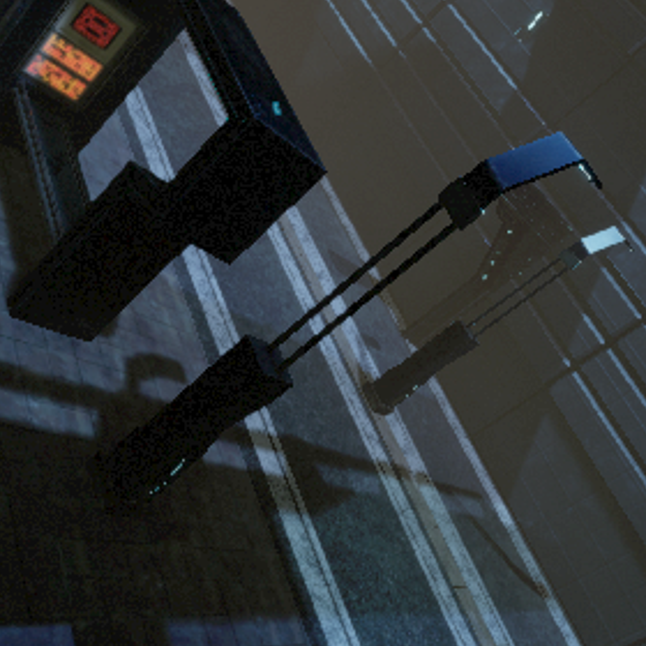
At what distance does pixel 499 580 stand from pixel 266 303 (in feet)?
23.9

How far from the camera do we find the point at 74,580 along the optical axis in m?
6.71

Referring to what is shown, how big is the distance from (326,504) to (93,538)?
4.71m

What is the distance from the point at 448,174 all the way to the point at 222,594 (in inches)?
633

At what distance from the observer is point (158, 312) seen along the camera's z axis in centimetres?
1106

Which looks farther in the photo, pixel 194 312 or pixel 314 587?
pixel 194 312

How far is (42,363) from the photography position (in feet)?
27.5

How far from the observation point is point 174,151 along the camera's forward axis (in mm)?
15735

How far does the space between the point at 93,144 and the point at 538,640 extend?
12.5 m

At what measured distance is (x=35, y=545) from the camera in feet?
21.8

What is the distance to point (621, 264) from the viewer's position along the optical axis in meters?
17.9

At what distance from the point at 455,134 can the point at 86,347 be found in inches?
606

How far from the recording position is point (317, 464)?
38.8 feet

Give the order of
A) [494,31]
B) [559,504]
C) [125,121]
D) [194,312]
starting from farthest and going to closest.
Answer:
[494,31] → [559,504] → [125,121] → [194,312]

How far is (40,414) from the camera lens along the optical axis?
308 inches

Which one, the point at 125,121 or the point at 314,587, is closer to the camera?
the point at 314,587

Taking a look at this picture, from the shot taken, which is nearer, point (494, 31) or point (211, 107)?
point (211, 107)

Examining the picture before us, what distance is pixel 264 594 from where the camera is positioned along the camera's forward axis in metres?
8.68

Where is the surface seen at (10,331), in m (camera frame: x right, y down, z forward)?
(-3.56, 0.14, 8.32)

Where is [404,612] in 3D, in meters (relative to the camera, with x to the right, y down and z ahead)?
(1.25, 4.50, 10.94)

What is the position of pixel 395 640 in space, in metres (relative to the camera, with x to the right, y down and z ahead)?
(1.04, 4.63, 10.25)

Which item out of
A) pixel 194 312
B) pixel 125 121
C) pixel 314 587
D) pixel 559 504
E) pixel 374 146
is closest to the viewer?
pixel 314 587

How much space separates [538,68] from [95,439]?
17.4 meters
